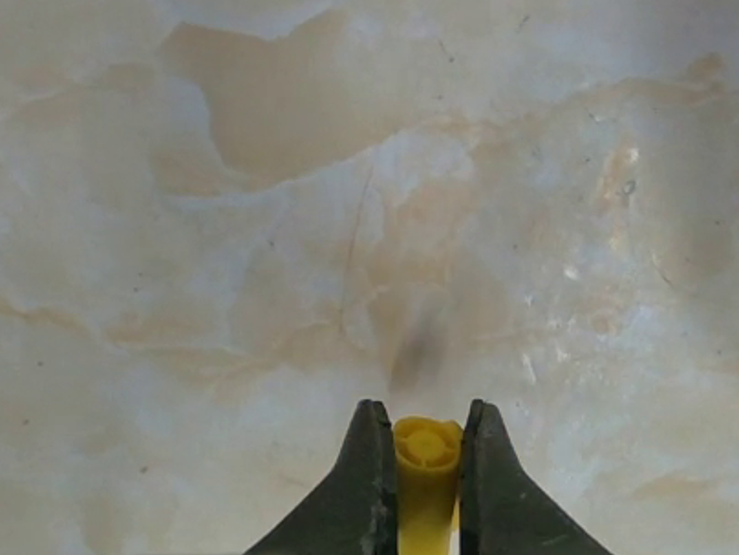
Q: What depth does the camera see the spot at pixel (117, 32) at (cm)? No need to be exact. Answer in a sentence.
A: From where the picture was taken, the spot at pixel (117, 32) is about 14 cm away.
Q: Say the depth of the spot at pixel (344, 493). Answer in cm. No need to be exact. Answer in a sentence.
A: The spot at pixel (344, 493) lies at roughly 10 cm from the camera.
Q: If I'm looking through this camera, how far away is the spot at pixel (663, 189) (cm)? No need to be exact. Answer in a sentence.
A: In this image, the depth of the spot at pixel (663, 189) is roughly 15 cm.
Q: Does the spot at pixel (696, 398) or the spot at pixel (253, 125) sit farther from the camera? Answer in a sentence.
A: Depth comparison of the spot at pixel (696, 398) and the spot at pixel (253, 125): the farther is the spot at pixel (696, 398).
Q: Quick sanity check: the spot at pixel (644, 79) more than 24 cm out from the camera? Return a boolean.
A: False
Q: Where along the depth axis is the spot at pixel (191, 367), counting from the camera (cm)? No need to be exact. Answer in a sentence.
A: In this image, the depth of the spot at pixel (191, 367) is roughly 16 cm.
